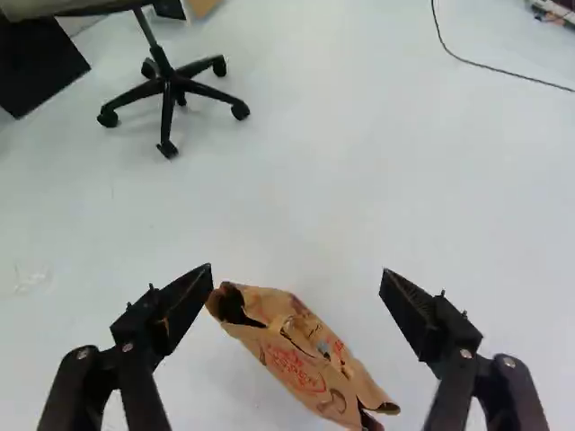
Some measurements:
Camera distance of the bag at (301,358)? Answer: ~40.1 centimetres
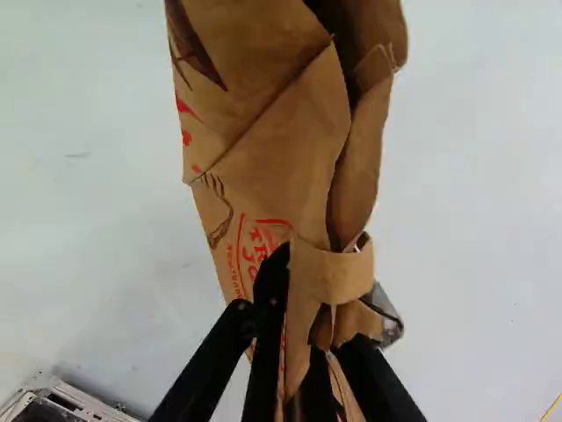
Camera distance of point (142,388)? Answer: ~58.6 centimetres
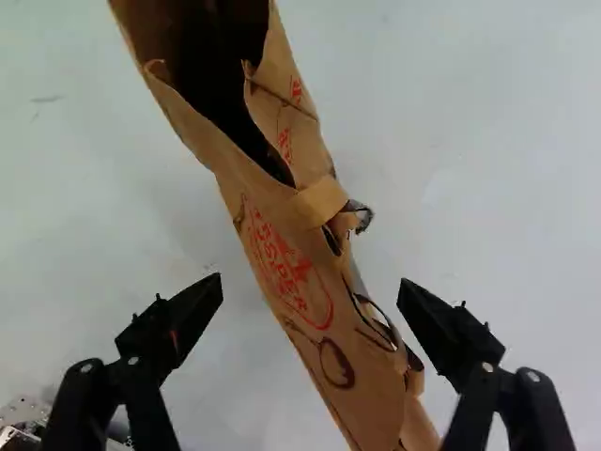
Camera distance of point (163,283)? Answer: ~43.9 centimetres
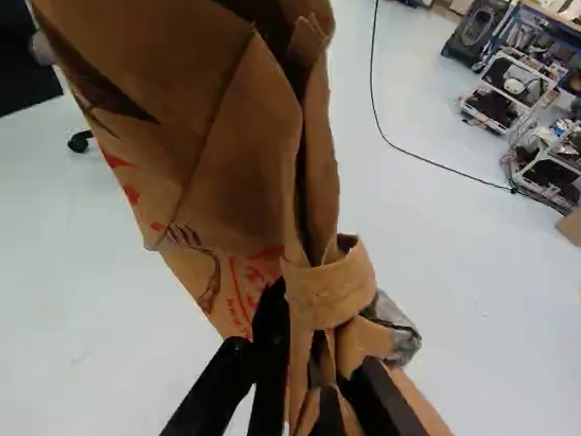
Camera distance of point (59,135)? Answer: ~134.1 centimetres
